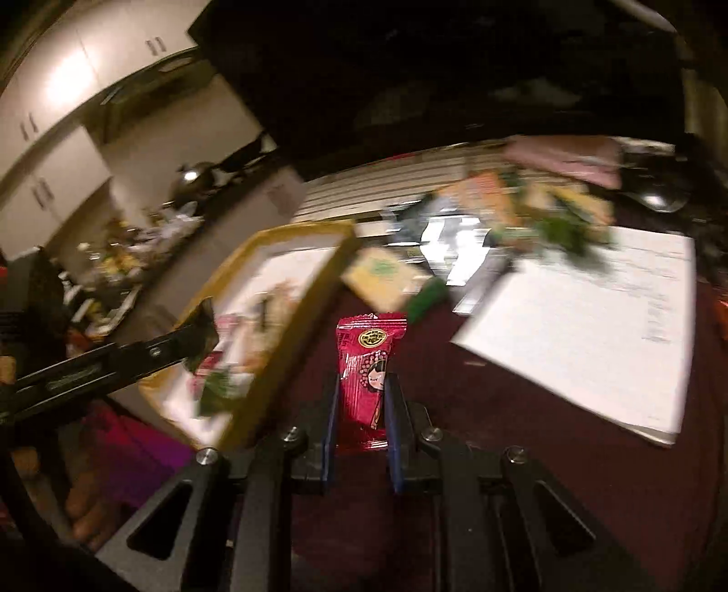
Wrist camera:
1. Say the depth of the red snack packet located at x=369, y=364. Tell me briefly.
In camera coordinates, the red snack packet located at x=369, y=364 has a depth of 0.114 m.
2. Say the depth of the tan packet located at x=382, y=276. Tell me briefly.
In camera coordinates, the tan packet located at x=382, y=276 has a depth of 0.225 m.
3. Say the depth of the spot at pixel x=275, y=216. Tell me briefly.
In camera coordinates, the spot at pixel x=275, y=216 has a depth of 1.133 m.
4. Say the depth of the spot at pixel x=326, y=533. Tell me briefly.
In camera coordinates, the spot at pixel x=326, y=533 has a depth of 0.122 m.
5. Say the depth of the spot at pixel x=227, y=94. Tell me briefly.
In camera coordinates, the spot at pixel x=227, y=94 has a depth of 1.181 m.
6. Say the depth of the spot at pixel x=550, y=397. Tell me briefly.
In camera coordinates, the spot at pixel x=550, y=397 has a depth of 0.121 m.
